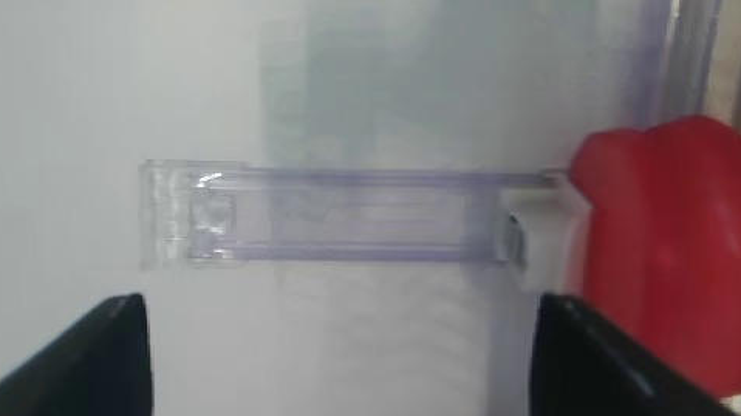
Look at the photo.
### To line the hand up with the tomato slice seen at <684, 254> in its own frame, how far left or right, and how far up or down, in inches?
Right by 3.5 inches, down by 1.0 inches.

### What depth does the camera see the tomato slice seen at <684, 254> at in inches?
7.7 inches.

